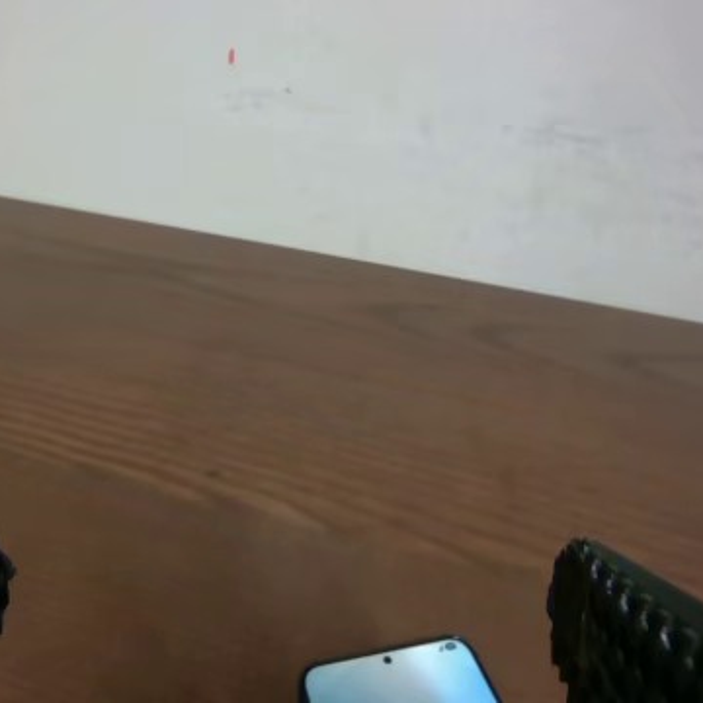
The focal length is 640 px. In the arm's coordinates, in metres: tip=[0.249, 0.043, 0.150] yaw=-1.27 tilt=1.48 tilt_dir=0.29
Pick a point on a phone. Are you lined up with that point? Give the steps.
Phone: pixel (422, 672)
Where the gripper would land if it went straight down: below the picture
Offset right in the picture ~ 0.074 m
Offset up in the picture ~ 0.082 m
Picture right, in the arm's axes = (cos(yaw), sin(yaw)) = (cos(-1.27), sin(-1.27)) = (0.296, -0.955)
Picture up, in the arm's axes = (-sin(yaw), cos(yaw)) = (0.955, 0.296)
Move = offset right * picture right + offset up * picture up = 0.074 * (0.296, -0.955) + 0.082 * (0.955, 0.296) = (0.100, -0.046) m
Target = tip + move = (0.249, 0.043) + (0.100, -0.046) = (0.349, -0.003) m
Distance to move = sqrt(0.100**2 + (-0.046)**2) = 0.110 m
Lined up (within 0.02 m)? 0.110 >= 0.02, so no
